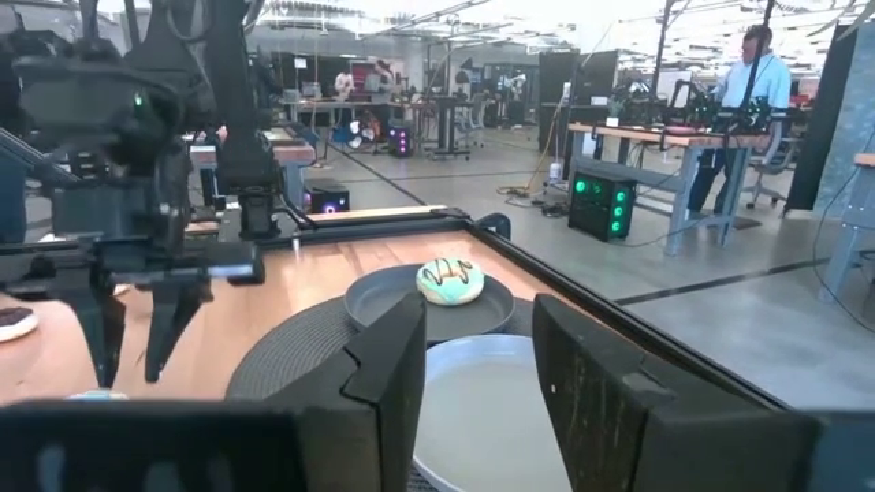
Input: Position of the cream donut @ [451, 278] w.r.t. the fingertips, camera axes x right, y down, z forward, in millimetres.
Output: 7, 21, 422
